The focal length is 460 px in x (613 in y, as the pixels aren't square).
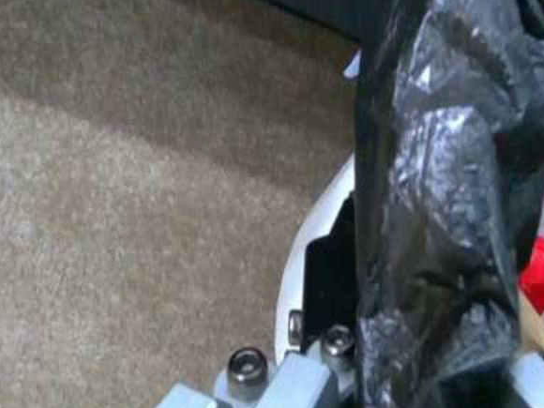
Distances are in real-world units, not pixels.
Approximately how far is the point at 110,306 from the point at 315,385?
32.5 cm

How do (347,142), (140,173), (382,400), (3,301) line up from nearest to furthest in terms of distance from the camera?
(382,400) → (3,301) → (140,173) → (347,142)

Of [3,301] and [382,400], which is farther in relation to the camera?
[3,301]

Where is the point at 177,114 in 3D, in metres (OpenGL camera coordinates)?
(-0.085, 0.061, -0.441)

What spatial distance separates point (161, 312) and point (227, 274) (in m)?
0.06

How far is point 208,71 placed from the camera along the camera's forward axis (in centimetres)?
46.3

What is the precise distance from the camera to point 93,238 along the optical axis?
390 mm

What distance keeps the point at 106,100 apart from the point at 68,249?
10.7 centimetres

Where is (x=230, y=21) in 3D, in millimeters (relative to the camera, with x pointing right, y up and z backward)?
(-41, 141, -487)

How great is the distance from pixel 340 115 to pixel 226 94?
4.68 inches

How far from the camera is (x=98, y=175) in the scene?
0.41 m

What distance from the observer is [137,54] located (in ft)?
1.48

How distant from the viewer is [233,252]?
1.353 ft

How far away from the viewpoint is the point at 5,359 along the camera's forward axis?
1.150ft

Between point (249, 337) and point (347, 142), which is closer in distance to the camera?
point (249, 337)

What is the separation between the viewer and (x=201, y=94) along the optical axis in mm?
453

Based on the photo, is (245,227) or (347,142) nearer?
(245,227)

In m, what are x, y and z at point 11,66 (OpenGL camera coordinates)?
(-0.218, 0.087, -0.419)

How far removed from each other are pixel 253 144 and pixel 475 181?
1.249 ft

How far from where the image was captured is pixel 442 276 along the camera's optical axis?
0.08 meters

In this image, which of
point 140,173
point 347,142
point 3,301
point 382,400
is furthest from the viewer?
point 347,142

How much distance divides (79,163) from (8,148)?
0.170ft

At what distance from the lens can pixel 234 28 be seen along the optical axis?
486 millimetres
